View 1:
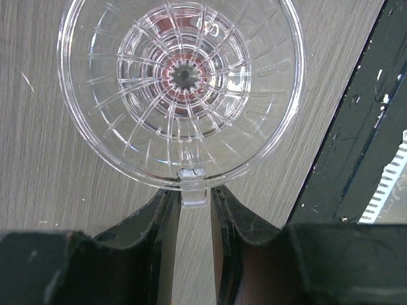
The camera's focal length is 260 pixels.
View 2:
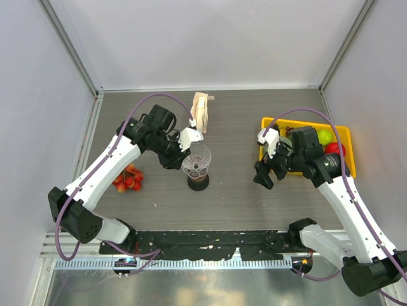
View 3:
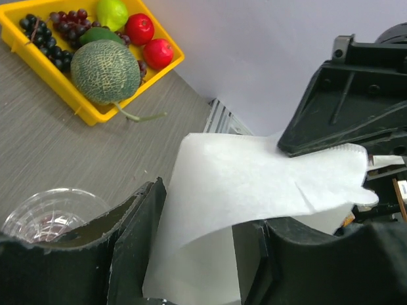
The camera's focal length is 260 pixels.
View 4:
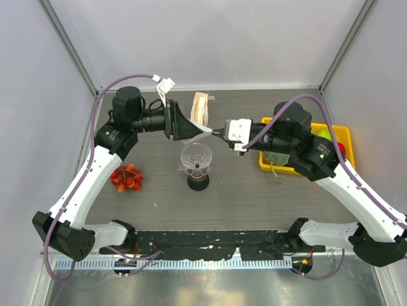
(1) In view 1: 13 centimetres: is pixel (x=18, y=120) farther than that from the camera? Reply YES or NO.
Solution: YES
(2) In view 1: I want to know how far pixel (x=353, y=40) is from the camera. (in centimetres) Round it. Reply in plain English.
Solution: 31 centimetres.
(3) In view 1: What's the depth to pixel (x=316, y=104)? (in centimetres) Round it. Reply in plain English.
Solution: Looks like 33 centimetres.
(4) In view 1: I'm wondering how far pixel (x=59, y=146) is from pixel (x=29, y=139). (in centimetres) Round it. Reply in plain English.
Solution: Around 4 centimetres.
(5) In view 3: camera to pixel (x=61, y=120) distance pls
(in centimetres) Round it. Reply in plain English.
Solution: That's 48 centimetres.
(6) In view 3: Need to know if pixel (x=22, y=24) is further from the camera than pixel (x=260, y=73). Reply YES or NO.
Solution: NO
